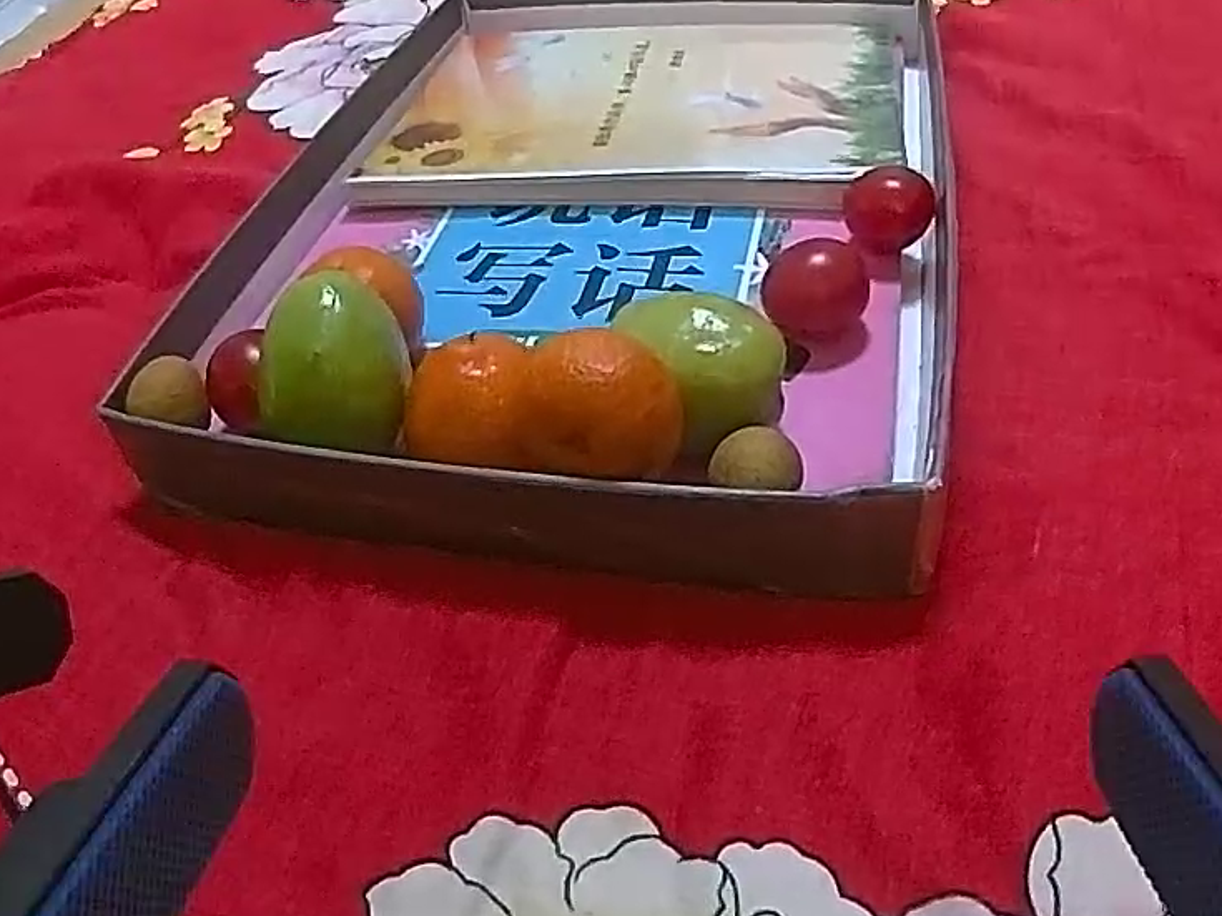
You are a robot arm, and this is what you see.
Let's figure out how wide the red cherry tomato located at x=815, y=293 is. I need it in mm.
31 mm
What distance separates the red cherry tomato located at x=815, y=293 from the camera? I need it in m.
0.287 m
